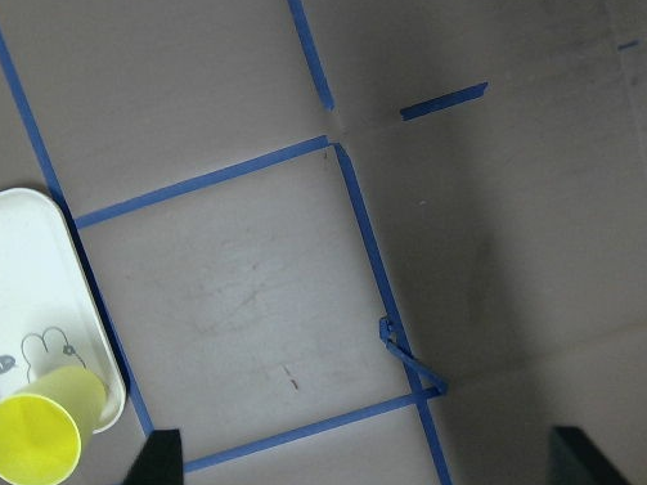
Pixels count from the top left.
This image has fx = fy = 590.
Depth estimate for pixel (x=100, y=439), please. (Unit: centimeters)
54.4
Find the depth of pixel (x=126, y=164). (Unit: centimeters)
49.6
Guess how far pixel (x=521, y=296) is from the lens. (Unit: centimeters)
51.7
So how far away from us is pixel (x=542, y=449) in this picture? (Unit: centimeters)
54.5
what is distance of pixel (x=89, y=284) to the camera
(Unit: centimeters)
51.7
